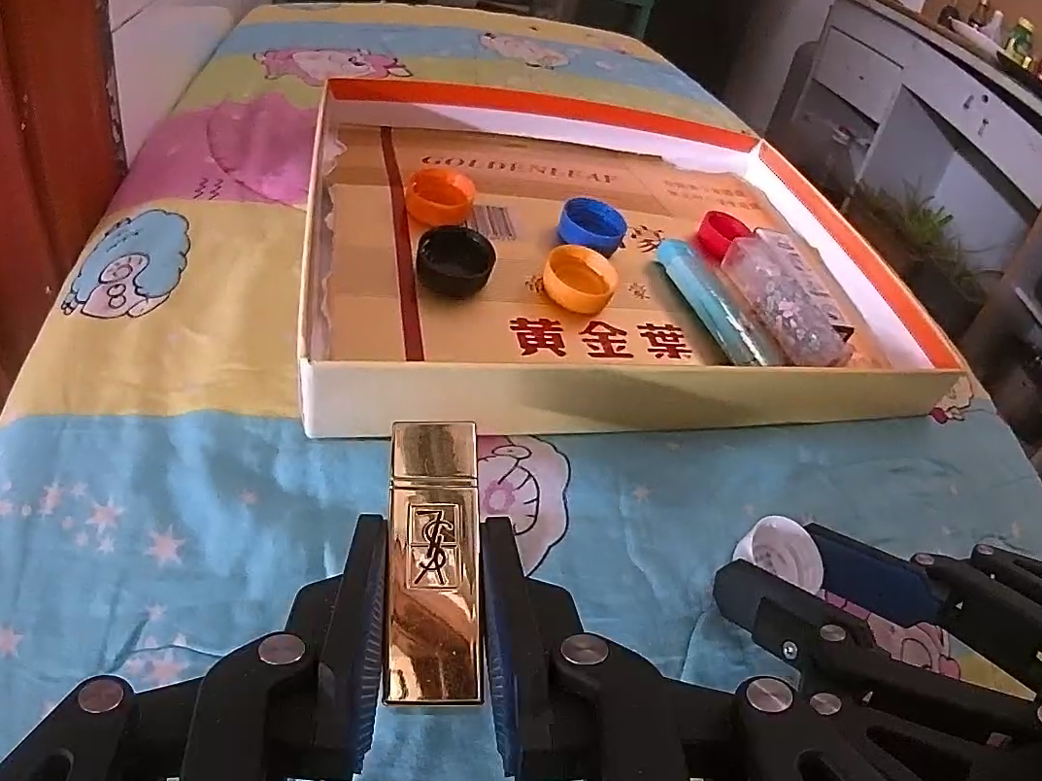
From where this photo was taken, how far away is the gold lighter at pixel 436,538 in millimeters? 114 millimeters
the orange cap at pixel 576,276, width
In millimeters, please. 31 millimeters
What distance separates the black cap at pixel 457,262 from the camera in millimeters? 229 millimeters
